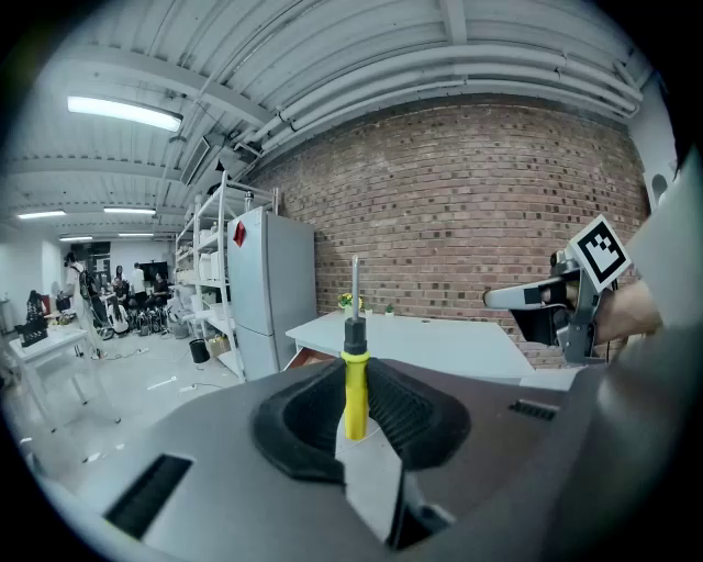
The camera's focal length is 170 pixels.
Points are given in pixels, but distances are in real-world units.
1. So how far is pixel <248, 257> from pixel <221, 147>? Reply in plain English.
1.640 m or so.
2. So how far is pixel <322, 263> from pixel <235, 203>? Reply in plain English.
1.175 m or so.
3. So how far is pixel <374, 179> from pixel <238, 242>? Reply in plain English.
1.113 m or so.
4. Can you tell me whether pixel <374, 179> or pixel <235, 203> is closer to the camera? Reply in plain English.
Looks like pixel <374, 179>.
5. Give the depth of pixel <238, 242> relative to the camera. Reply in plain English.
It's 1.020 m away.
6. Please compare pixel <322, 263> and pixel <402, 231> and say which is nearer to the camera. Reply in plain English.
Pixel <402, 231> is in front.
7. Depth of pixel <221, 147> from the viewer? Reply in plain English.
Close to 1.305 m.
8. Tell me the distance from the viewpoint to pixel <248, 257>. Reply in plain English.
It's roughly 1.003 m from the lens.
